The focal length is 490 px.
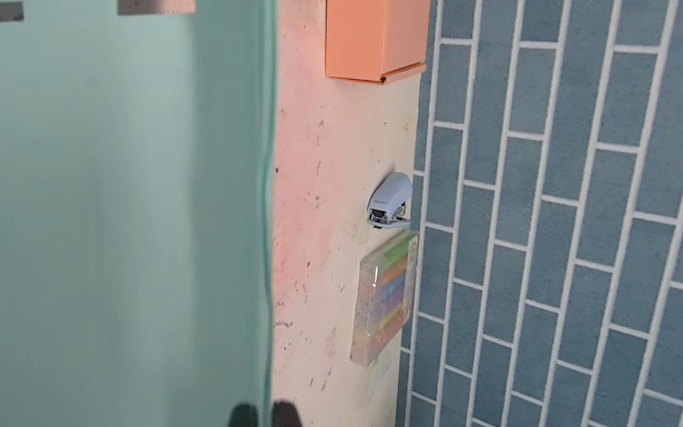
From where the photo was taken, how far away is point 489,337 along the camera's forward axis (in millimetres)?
696

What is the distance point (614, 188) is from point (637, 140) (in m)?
0.052

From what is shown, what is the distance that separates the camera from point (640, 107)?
20.91 inches

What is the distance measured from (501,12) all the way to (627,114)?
155 mm

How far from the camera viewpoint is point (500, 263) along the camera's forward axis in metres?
0.651

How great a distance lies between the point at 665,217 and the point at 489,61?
0.223 m

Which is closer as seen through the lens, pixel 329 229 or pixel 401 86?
pixel 329 229

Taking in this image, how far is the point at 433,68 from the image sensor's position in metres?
0.596

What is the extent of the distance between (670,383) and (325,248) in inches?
17.33

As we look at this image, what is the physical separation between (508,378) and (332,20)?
1.750 feet

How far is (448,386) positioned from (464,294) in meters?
0.140

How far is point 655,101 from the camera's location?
0.525m

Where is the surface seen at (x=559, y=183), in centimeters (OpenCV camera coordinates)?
(23.1, -3.7, 58.9)

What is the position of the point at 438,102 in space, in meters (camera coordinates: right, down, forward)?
(0.112, -0.129, 0.610)

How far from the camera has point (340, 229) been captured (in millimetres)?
432

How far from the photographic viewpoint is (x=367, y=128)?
17.56 inches

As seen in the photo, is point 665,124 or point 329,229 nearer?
point 329,229

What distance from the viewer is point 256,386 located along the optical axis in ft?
0.294

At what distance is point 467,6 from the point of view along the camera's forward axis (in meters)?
0.557

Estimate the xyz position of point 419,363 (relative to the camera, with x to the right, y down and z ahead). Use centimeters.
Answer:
(10.0, 19.3, 75.8)
